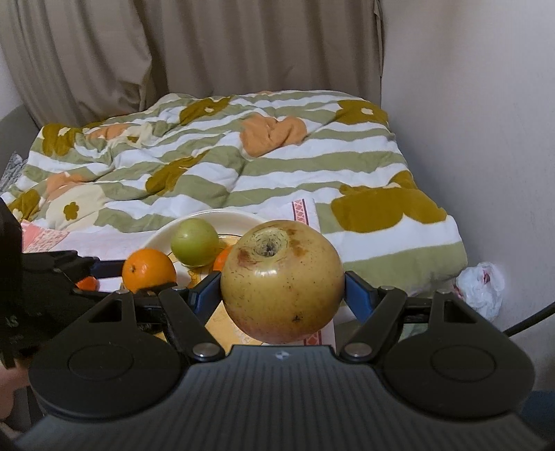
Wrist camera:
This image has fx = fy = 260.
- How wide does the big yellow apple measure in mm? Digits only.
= 60
